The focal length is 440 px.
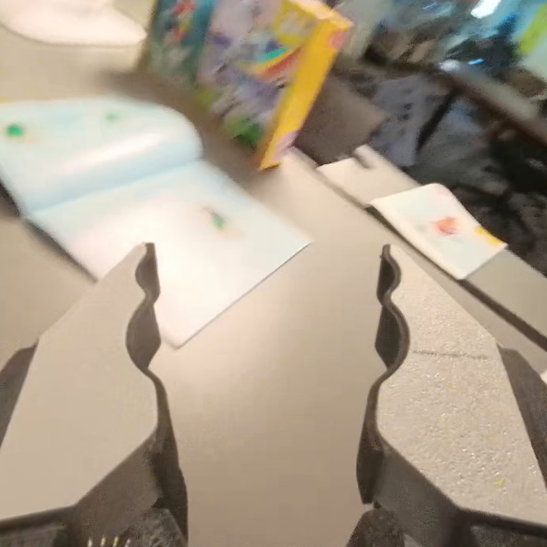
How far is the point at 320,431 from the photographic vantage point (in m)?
0.239

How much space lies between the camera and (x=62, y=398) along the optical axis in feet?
0.257

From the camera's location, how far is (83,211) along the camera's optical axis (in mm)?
287

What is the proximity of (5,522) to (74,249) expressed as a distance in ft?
0.716

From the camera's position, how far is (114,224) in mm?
288

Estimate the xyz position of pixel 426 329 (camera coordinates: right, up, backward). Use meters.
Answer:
(0.033, -0.013, -0.095)

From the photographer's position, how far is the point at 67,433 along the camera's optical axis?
0.236 ft

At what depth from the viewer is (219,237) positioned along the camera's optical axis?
0.327m

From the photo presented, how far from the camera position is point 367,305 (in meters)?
0.345

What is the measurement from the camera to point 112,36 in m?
0.524

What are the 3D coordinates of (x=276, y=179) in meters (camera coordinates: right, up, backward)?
(0.002, 0.093, -0.441)

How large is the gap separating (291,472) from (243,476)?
0.085 ft

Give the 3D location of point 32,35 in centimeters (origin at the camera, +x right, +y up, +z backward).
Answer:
(-24.2, 23.8, -44.2)

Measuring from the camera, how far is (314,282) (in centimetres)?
33.8
